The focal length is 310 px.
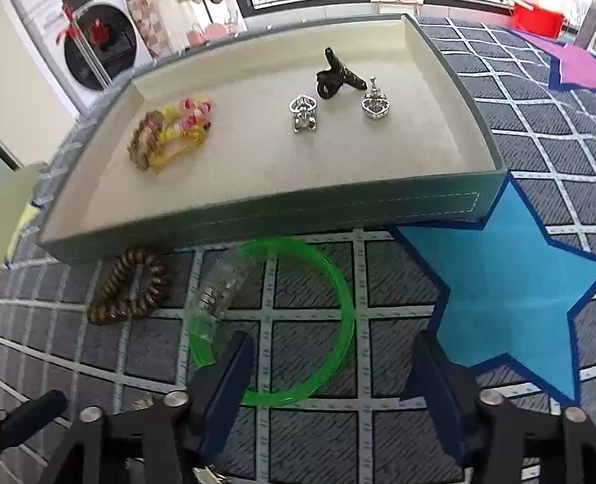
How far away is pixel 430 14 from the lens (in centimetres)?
133.9

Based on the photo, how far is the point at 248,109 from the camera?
224 millimetres

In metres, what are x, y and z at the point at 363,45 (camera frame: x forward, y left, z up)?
(0.237, -0.053, 0.179)

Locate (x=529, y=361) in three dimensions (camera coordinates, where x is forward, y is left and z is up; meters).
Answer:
(0.100, -0.099, -0.051)

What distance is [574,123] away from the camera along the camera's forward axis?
0.156m

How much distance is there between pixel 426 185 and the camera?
4.74 inches

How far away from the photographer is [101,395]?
136 millimetres

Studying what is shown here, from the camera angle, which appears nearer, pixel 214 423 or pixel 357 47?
pixel 214 423

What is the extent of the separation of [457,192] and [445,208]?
1.2cm

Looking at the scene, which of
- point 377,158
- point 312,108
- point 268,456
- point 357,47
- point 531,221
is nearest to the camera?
point 268,456

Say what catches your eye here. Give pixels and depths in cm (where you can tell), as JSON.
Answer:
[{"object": "green bangle", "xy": [347, 318]}, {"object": "brown coil bracelet", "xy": [130, 288]}, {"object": "bench", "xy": [594, 343]}, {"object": "green tray", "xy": [259, 222], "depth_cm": 14.5}]

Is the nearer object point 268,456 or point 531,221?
point 268,456

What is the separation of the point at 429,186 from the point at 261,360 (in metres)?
0.104

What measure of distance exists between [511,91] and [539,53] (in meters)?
0.127

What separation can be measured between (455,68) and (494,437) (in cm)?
27.0

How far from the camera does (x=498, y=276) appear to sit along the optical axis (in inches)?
4.84

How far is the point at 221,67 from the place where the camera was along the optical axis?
0.263 metres

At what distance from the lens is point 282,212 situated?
139 mm
